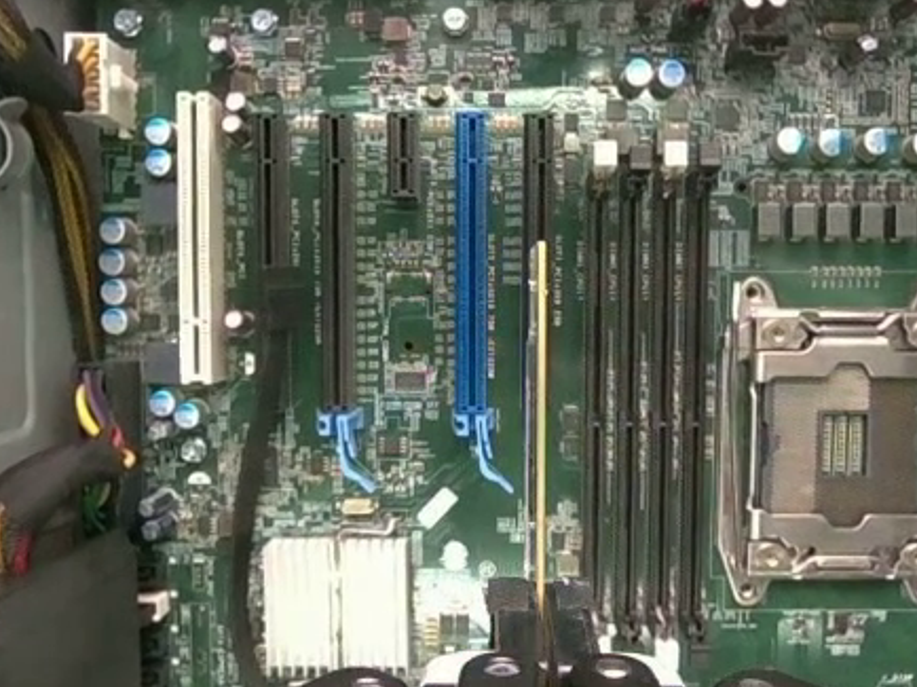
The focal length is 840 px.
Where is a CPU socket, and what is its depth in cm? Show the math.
Location: (841, 419)
Endpoints: (841, 309), (841, 578)
Span in pixels = 578 - 309 = 269 px
Actual span ≈ 8.3 cm
Depth = focal length × actual span / span in pixels = 840 × 8.3 / 269 = 25.9 cm
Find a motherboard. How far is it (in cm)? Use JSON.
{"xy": [618, 296], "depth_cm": 25.6}
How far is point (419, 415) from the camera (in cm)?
26.0
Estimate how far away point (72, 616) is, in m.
0.205
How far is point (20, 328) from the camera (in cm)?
22.8
